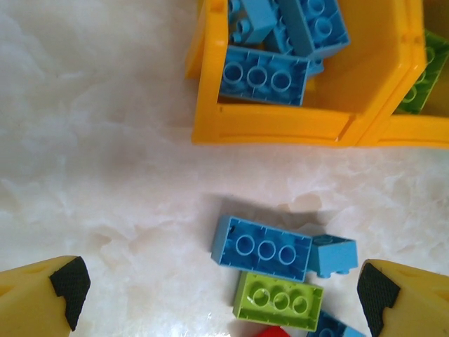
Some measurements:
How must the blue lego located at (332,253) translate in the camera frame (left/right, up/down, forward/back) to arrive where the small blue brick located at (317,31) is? 1 cm to the left, 15 cm up, 1 cm back
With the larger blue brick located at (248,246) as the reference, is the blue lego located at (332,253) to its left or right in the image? right
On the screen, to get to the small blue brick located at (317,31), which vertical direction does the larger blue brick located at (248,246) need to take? up
